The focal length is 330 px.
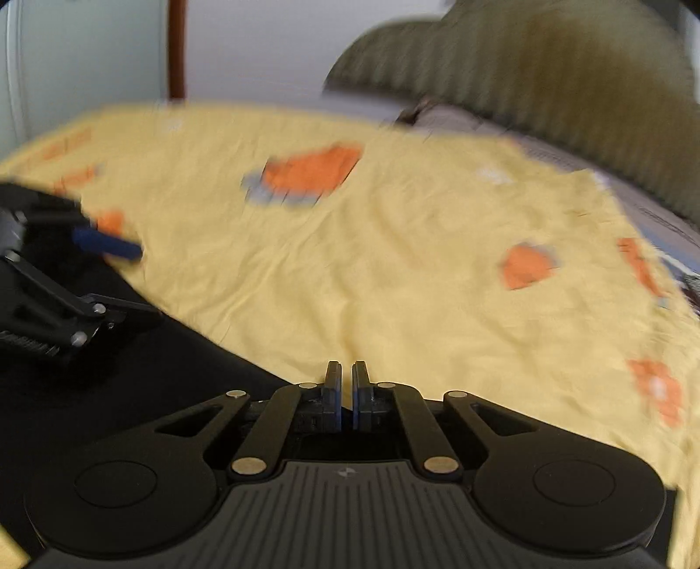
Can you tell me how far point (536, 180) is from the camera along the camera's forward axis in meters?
0.476

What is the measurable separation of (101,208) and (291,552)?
391mm

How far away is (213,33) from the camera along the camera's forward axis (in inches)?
40.00

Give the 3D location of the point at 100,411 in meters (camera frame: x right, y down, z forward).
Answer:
(-0.136, 0.064, 0.131)

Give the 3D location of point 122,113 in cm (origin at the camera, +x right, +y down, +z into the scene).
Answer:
(-58.6, -46.7, 59.1)

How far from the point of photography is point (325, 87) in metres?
1.125

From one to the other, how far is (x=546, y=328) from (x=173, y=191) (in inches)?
15.62

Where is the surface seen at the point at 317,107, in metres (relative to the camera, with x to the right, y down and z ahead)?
(-0.129, -0.775, 1.191)

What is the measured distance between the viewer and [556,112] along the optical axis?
89.2cm

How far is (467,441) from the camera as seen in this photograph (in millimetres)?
70

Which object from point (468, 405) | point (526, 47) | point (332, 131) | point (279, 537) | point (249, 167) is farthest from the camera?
point (526, 47)

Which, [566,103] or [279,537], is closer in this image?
[279,537]

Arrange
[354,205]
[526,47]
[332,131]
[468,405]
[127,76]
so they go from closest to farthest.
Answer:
[468,405]
[354,205]
[332,131]
[526,47]
[127,76]

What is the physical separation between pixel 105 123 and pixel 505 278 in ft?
2.835

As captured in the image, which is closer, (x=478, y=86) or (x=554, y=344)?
(x=554, y=344)

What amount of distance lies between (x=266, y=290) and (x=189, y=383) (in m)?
0.087

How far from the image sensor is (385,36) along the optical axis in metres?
0.907

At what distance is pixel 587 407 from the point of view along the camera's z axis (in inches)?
6.91

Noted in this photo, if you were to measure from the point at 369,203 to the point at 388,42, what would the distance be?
1.022 m

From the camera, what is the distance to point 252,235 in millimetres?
268

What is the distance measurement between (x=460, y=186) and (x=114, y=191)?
44.8cm

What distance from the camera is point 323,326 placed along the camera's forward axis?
0.678ft
